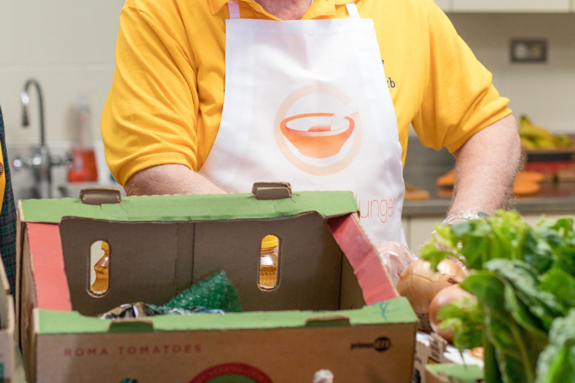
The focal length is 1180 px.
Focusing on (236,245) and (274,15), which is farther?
(274,15)

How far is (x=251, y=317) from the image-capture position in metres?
1.20

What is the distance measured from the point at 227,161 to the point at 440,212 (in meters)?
1.43

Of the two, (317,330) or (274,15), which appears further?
(274,15)

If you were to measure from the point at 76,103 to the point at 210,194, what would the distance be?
7.43ft

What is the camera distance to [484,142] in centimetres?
202

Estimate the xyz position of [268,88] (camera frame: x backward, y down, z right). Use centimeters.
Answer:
(-194, -17, -3)

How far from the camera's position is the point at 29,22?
12.0 feet

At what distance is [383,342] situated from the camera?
1.22 m

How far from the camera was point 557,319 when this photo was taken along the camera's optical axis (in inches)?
41.0

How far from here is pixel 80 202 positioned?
4.72 feet

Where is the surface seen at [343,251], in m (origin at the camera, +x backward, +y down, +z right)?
(-1.47, 0.07, 0.07)

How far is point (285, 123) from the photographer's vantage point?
77.1 inches

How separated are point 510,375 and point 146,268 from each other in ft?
1.80

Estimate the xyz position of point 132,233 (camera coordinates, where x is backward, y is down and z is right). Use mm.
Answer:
(-1475, 52, -192)

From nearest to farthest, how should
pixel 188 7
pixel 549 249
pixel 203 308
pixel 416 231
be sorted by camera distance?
pixel 549 249
pixel 203 308
pixel 188 7
pixel 416 231

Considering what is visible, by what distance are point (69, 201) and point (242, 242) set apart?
8.8 inches

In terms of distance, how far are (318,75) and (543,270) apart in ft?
2.96

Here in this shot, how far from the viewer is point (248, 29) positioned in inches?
76.2

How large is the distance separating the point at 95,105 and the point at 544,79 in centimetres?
150

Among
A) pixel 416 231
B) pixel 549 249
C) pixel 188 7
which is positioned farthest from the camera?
pixel 416 231

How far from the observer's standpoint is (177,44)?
191cm

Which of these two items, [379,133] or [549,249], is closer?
[549,249]
